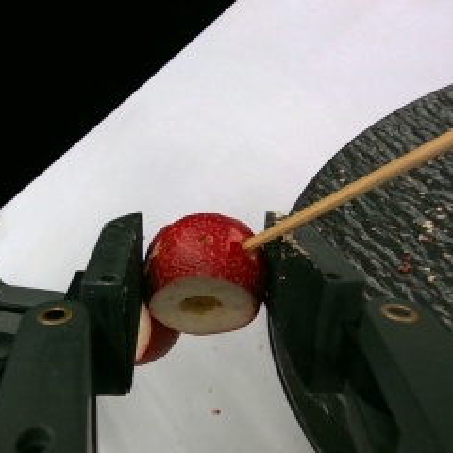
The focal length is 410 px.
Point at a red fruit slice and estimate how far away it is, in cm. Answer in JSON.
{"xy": [202, 274], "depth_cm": 8.9}
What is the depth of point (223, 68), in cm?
38.8
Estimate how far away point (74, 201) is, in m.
0.38
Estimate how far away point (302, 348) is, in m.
0.08
